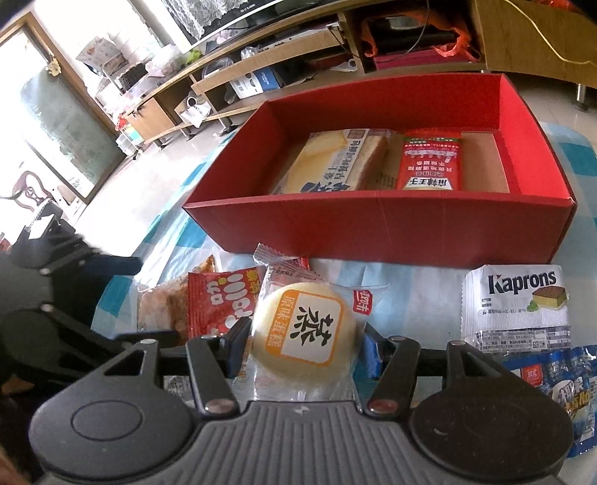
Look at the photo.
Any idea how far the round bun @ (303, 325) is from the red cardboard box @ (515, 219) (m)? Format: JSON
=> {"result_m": 0.123}
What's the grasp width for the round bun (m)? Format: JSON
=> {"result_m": 0.046}
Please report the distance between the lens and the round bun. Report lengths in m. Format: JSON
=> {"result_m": 0.118}
